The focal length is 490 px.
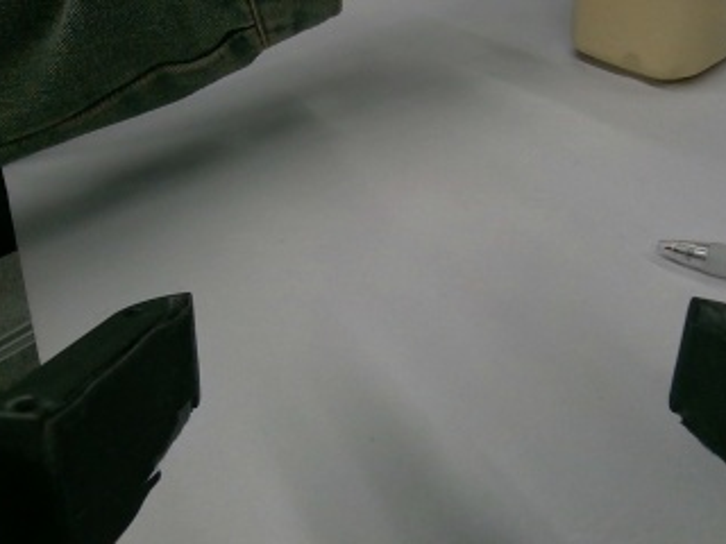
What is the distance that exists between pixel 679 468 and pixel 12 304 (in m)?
1.36

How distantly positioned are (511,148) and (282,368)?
0.494 feet

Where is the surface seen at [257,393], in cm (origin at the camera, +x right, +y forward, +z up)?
(-3.9, 18.5, -4.5)

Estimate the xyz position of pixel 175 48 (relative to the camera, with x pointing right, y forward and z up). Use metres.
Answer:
(-0.092, 0.247, 0.111)

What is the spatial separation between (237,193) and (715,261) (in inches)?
8.74

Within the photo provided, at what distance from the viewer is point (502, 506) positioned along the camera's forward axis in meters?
0.14

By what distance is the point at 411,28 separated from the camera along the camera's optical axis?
0.35 metres

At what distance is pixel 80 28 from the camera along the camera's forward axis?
0.23m

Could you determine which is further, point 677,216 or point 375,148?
point 375,148

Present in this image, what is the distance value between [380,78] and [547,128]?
0.12 meters

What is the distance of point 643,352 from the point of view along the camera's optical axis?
158 millimetres

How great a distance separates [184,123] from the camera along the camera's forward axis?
338 mm

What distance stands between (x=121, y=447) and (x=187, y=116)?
12.61 inches

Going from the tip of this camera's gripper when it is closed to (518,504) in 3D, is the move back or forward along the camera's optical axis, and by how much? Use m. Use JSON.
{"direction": "forward", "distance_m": 0.027}

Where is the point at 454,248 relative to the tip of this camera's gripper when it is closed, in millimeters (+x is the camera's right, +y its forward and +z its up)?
(26, 95, 19)

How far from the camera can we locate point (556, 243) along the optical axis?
19.5 cm

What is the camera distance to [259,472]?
16.5 cm

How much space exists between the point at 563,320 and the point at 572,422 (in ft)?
0.12

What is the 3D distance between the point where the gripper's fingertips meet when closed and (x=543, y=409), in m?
0.07

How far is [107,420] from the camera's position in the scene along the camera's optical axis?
6.3cm

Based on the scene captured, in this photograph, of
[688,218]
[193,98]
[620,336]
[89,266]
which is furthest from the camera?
[193,98]

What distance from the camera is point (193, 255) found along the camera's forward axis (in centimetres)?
24.6

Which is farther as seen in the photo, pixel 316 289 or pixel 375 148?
pixel 375 148

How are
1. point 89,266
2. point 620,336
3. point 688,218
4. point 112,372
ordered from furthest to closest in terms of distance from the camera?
point 89,266 > point 688,218 > point 620,336 > point 112,372

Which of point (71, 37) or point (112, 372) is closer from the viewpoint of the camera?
point (112, 372)

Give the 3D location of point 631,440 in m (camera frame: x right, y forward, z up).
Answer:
(0.079, 0.141, -0.050)

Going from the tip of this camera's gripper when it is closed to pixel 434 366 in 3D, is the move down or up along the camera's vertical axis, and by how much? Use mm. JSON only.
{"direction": "down", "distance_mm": 25}
